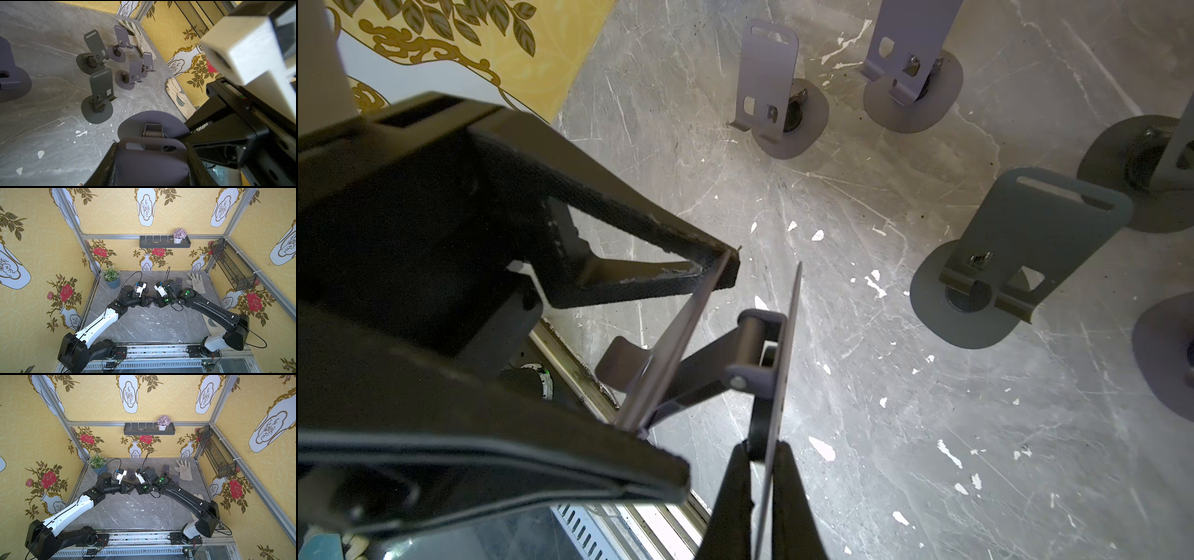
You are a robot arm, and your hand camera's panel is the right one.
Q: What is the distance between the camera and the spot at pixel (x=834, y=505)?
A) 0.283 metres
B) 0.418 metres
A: A
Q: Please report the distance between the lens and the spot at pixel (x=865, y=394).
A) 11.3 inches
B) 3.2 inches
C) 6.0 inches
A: A
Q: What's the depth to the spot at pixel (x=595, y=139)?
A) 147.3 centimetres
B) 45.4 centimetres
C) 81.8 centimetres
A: B
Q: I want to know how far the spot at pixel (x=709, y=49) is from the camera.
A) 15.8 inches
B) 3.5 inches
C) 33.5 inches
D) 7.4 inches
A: A
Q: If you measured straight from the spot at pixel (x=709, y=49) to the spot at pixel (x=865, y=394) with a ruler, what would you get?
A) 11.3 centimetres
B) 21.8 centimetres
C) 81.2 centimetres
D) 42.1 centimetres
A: D
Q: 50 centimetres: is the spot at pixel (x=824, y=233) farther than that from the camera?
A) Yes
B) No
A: B
